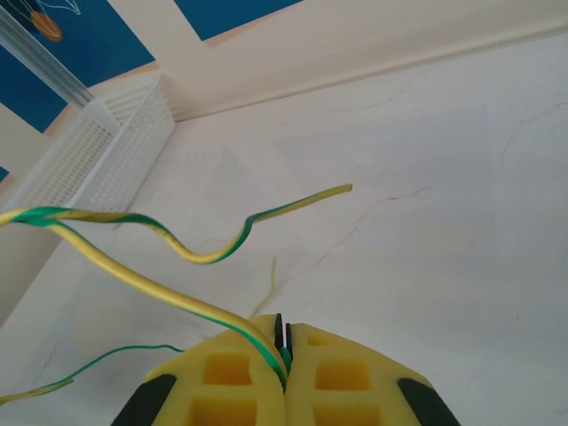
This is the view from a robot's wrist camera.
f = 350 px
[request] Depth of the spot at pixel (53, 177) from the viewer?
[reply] 719 millimetres
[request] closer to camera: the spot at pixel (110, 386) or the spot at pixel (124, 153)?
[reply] the spot at pixel (110, 386)
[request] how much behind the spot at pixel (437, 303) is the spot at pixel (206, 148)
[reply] 339 millimetres
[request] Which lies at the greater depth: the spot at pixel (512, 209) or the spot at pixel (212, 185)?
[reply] the spot at pixel (212, 185)
